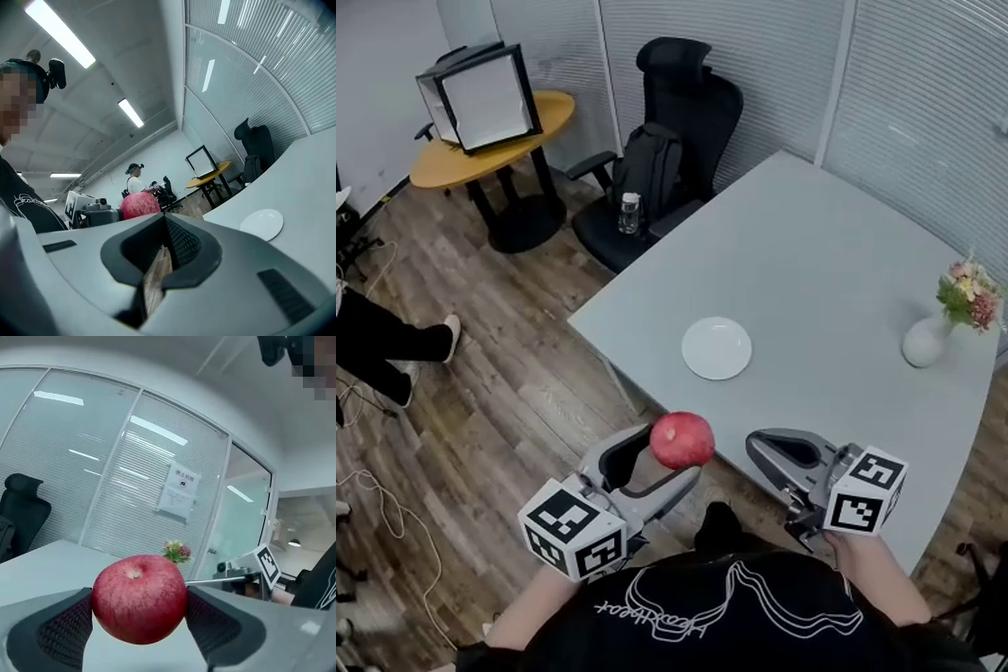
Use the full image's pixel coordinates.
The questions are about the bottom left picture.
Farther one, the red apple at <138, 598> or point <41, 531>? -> Point <41, 531>
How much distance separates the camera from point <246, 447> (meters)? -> 1.758 meters
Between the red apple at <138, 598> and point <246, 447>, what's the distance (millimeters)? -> 2143 millimeters
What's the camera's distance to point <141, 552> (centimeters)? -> 119.8 centimeters
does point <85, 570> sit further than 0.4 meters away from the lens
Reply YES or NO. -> YES
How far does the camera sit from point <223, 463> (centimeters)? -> 160.4 centimeters
